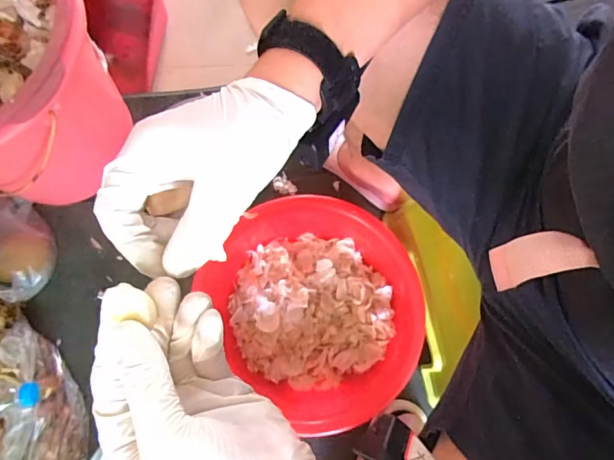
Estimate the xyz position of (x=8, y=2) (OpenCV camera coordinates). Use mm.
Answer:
(-374, -285, 549)

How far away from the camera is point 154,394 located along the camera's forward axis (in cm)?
19.6

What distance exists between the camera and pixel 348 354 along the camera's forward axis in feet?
2.38

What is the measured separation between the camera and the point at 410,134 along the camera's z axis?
41.6cm

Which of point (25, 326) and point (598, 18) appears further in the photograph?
point (25, 326)

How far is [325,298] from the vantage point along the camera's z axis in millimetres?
757

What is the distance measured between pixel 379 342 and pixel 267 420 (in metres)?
0.49

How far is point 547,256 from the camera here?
0.944 feet

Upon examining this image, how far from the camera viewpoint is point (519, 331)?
0.40 m

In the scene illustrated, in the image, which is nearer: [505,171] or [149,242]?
[149,242]

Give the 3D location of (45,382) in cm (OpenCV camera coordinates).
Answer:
(-40.8, 23.7, 68.4)

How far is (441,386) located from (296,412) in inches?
9.69

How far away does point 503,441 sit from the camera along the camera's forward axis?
0.35m

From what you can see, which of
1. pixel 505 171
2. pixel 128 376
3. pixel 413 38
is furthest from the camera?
pixel 505 171

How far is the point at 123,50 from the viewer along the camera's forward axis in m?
0.96

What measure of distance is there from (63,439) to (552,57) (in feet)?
2.73

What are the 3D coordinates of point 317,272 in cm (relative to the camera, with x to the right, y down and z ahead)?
(1.7, 7.3, 75.3)

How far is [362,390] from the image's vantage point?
660 millimetres

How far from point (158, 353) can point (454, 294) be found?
1.924ft

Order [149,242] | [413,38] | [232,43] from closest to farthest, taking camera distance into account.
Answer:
[149,242], [413,38], [232,43]

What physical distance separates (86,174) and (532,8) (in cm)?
71.5

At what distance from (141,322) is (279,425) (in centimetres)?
9.2

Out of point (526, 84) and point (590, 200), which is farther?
point (526, 84)
